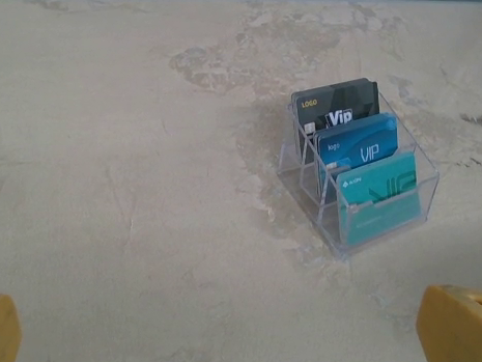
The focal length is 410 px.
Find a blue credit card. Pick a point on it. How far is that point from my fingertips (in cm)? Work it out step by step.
Where the fingertips would meet: pixel (213, 306), depth ≈ 9.4 cm
Blue credit card: pixel (372, 188), depth ≈ 32.6 cm
Ahead = object depth − fingertip depth = 32.6 − 9.4 = 23.2 cm
Right of the fingertips ≈ 13.1 cm
Down from the fingertips ≈ -1.1 cm
Distance = √(ahead² + right² + down²) = √(23.2² + 13.1² + (-1.1)²) = 26.7 cm
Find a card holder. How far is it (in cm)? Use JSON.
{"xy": [349, 224], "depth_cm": 31.1}
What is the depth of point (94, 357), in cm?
24.9
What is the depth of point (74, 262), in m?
0.287
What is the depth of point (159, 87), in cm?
42.6
